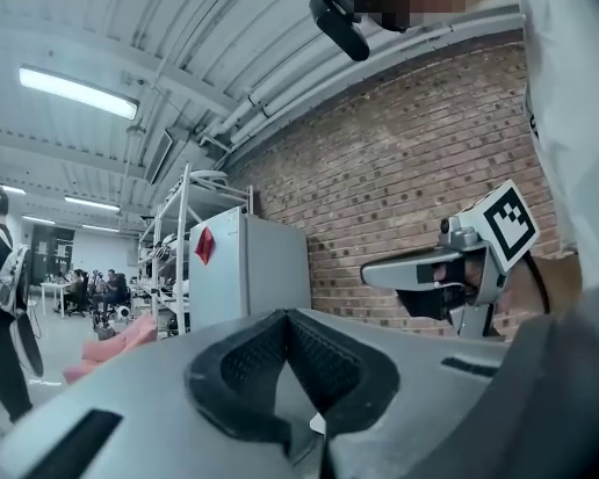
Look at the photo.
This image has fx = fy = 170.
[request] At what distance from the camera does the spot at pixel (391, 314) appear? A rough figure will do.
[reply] 88 centimetres
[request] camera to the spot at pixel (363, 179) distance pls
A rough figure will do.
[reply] 102 centimetres
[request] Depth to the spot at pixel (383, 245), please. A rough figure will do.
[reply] 94 centimetres
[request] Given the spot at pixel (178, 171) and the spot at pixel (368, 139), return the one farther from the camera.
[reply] the spot at pixel (178, 171)
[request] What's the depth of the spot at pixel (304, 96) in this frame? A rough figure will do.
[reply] 110 centimetres
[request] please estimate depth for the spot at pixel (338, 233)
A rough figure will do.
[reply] 110 centimetres
